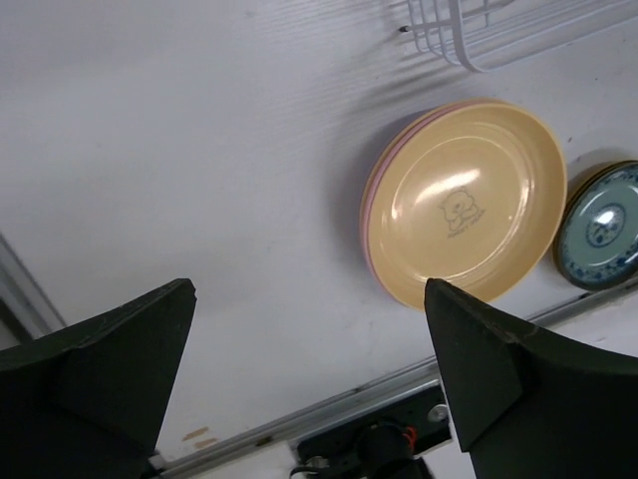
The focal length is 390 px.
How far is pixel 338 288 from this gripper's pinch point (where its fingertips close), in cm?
26.2

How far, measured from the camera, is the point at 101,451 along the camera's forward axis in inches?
3.53

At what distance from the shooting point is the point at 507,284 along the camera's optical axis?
39.6 cm

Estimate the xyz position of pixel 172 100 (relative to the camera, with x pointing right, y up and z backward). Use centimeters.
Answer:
(-11.8, 11.5, -30.7)

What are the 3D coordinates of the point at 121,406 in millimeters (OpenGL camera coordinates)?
(-51, -41, -98)

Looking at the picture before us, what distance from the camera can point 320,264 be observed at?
39.3cm

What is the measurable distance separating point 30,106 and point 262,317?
0.26 metres

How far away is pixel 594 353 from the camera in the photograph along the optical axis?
0.08 m

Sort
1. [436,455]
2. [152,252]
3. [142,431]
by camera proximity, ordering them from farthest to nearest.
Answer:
[436,455], [152,252], [142,431]

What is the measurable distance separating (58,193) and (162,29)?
0.507 feet

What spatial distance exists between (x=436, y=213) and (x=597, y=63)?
21.5cm

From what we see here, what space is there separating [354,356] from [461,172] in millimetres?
233

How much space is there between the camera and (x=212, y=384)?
1.374ft

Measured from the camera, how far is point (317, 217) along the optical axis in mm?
373

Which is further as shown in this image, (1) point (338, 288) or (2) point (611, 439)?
(1) point (338, 288)

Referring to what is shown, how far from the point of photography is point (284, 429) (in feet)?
1.53

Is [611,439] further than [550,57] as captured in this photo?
No

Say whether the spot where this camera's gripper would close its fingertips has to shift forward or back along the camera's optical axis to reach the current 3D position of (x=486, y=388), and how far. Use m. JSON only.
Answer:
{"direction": "back", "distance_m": 0.055}

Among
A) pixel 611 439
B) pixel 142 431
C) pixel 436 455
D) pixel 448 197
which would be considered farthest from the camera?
pixel 436 455

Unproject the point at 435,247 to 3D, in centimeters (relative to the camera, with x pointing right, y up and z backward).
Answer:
(11.5, -0.3, -39.7)

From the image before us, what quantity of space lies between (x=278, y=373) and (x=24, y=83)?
0.34 m

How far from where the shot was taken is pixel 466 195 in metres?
0.38

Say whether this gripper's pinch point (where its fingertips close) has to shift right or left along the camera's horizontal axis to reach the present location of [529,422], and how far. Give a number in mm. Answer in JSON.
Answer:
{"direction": "right", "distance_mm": 46}

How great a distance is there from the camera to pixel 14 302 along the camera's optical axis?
0.34 meters

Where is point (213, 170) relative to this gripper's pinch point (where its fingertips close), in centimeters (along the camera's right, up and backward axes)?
(-8.7, 8.0, -18.5)

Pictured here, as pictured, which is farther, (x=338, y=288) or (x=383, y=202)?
(x=338, y=288)

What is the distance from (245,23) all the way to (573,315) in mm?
511
